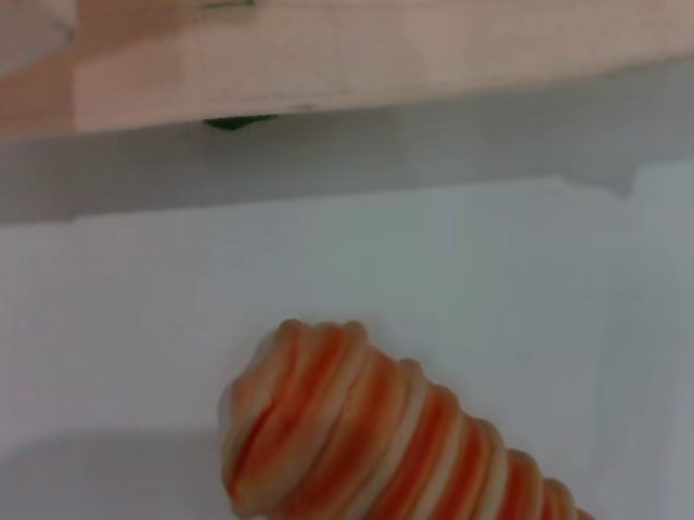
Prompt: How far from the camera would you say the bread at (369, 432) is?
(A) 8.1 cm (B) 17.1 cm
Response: (B)

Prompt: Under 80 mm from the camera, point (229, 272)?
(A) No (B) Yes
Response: (A)

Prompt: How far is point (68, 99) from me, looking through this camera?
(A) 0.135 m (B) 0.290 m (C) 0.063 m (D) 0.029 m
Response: (A)

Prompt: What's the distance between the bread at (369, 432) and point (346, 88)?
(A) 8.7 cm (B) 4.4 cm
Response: (A)

